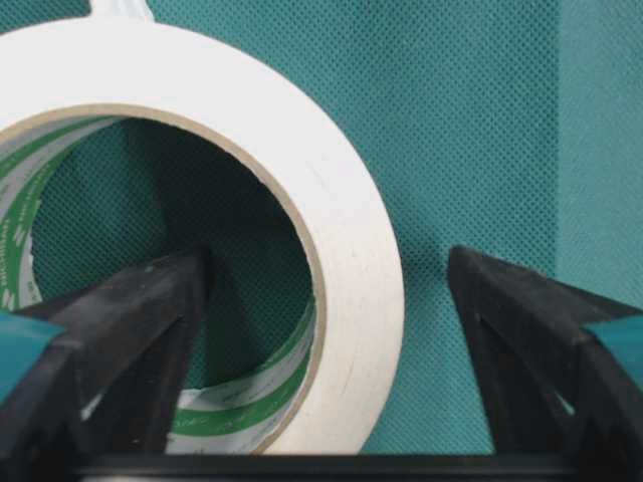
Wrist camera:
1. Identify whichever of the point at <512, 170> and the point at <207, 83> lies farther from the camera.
point at <512, 170>
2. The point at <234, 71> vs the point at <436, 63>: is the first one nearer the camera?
yes
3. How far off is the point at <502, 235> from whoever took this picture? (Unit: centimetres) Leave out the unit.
17.0
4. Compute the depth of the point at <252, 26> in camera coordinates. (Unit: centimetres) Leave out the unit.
16.1
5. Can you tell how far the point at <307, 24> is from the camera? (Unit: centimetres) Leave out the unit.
16.1
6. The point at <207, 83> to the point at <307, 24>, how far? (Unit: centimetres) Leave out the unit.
5.9
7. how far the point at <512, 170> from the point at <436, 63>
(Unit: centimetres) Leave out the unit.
3.4
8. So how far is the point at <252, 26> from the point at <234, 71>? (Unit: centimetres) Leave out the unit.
5.5
